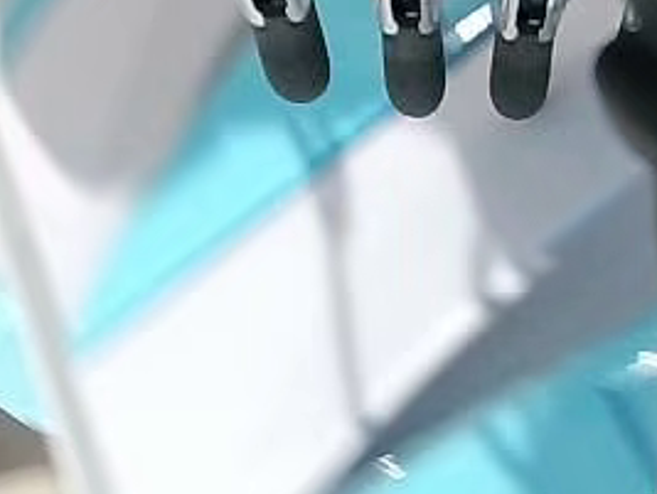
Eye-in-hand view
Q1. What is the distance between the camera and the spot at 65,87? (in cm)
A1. 24.4 cm.

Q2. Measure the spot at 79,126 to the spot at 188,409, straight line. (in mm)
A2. 90 mm.

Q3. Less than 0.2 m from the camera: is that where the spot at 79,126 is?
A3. No.

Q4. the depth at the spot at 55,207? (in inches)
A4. 9.9 in.

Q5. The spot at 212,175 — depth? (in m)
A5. 0.201 m.

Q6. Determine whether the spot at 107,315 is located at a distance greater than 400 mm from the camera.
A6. No.

